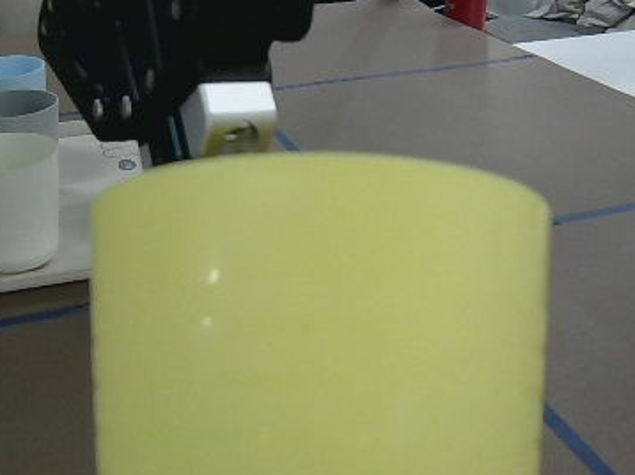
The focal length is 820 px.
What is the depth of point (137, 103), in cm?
19.5
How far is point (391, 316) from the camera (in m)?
0.104
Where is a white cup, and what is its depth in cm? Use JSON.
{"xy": [2, 174], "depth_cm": 54.1}
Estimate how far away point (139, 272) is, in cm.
11.5
